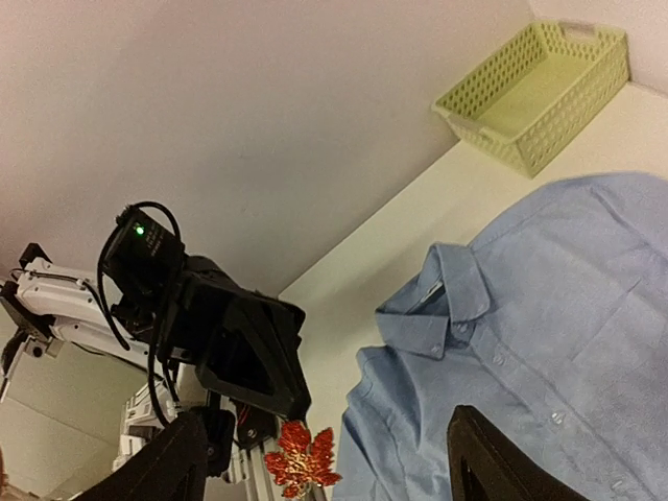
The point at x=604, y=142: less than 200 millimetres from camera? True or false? false
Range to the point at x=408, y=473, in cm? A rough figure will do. About 32 centimetres from the camera.
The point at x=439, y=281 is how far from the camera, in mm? It's roughly 427 millimetres from the lens.
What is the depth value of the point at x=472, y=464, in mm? 80 millimetres from the camera.
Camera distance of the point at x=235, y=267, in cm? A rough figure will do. It's roughly 62 centimetres from the lens.
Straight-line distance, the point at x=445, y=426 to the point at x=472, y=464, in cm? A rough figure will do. About 26 centimetres.
